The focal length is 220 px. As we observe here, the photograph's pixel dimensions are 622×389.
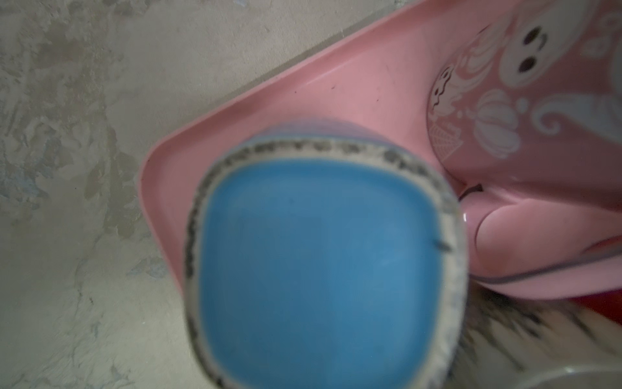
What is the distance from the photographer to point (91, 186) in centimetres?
15.9

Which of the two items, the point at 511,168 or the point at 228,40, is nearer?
the point at 511,168

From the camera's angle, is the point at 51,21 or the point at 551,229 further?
the point at 51,21

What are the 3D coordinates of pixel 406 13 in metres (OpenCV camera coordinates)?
(0.061, -0.092, 0.123)

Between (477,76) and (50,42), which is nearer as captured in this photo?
(477,76)

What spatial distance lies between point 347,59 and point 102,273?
0.225 meters

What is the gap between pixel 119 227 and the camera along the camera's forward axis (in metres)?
0.160

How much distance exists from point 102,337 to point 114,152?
0.135 meters

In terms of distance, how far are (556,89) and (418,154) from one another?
74mm

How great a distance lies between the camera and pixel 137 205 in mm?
157

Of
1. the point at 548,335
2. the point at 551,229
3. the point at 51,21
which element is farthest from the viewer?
the point at 51,21

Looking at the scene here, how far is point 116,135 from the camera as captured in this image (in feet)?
0.506

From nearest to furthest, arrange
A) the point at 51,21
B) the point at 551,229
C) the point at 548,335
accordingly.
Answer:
1. the point at 548,335
2. the point at 551,229
3. the point at 51,21

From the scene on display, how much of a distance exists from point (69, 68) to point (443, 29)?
24.8 cm

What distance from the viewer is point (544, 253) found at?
0.434 feet

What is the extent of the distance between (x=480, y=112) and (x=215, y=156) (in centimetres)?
14.2

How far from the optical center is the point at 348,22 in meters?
0.134

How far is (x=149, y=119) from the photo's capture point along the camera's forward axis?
15.1 centimetres

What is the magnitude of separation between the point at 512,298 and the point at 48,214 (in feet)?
0.962

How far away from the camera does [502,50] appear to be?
80 mm

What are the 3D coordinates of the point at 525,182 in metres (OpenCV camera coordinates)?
(0.090, -0.002, 0.086)

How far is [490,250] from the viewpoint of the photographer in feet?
0.443

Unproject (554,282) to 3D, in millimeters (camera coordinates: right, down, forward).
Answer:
(85, 29, 72)
